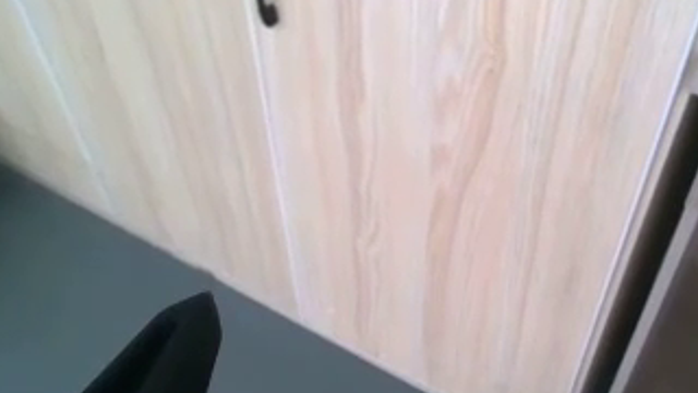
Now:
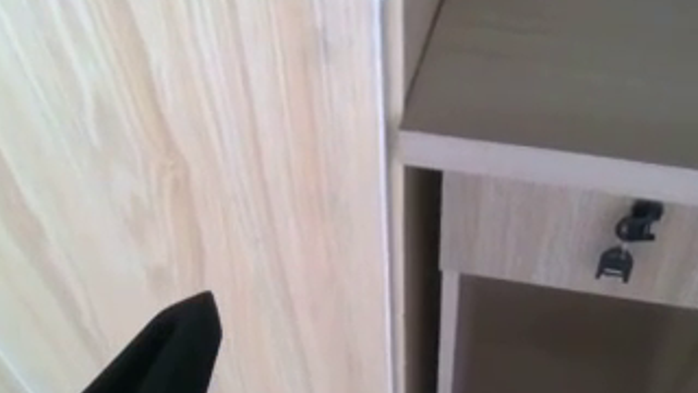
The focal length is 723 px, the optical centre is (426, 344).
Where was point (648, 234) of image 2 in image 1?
out of view
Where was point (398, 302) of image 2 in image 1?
[636, 226]
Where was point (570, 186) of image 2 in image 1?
out of view
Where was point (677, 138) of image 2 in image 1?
out of view
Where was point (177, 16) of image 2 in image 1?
out of view
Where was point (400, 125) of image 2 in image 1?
out of view
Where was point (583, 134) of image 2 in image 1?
out of view
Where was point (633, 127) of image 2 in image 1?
out of view
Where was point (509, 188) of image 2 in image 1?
out of view
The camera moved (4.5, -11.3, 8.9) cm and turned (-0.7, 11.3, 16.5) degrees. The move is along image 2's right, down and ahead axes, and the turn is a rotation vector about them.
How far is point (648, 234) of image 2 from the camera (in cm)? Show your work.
Same point in image 1: out of view, so can't triangulate
Depth by eye: about 49.7 cm
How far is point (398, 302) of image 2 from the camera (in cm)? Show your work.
Same point in image 1: (636, 226)
Lens distortion: small
Corrected for the turn = (636, 226) rotated by (0.7, -11.3, -16.5) degrees = (449, 188)
Disparity in y = 188 - 302 = -114 px
Pixels from centre = 188 - 344 = -156 px
Depth = (focal length * move down - pixels from centre * move ahead) / disparity = (723 * (-11.3) - (-156) * 8.9) / (-114) = (-8169.9 - (-1388.4)) / (-114) = -6781.5 / (-114) = 59.5 cm
